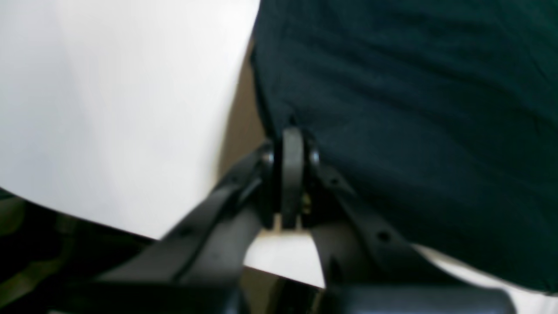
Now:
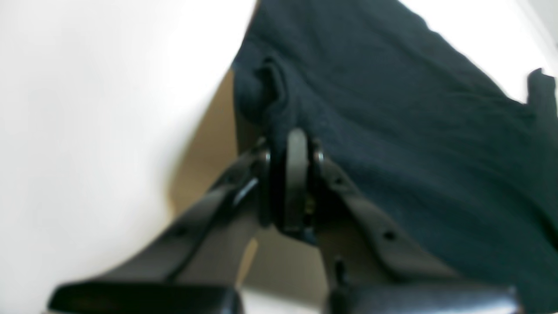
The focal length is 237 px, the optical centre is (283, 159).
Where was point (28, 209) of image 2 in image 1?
[123, 12]
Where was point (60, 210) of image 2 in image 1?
[147, 15]
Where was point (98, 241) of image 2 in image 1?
[179, 43]
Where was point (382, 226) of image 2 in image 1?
on the gripper
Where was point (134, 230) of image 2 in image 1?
[208, 36]
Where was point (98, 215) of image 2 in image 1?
[177, 21]
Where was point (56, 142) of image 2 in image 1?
out of view
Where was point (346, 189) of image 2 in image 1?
on the gripper
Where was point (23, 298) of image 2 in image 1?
[127, 84]
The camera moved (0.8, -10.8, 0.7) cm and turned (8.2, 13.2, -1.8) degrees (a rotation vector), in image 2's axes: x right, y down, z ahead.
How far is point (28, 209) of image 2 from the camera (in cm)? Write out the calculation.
Match in image 1: (123, 12)
Lens distortion: too large to triangulate
Depth ≈ 13.2 cm
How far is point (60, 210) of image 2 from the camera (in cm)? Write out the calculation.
Match in image 1: (147, 15)
Lens distortion: small
Corrected for the turn = (147, 15) rotated by (-8.2, -13.2, 1.8) degrees = (83, 33)
Disparity in y = 33 − 210 = -177 px
Pixels from centre = 33 − 159 = -126 px
Depth = (focal length × move down − pixels from centre × move ahead) / disparity = (237 × (-10.8) − (-126) × 0.7) / (-177) = (-2559.6 − (-88.2)) / (-177) = -2471.4 / (-177) = 14.0 cm
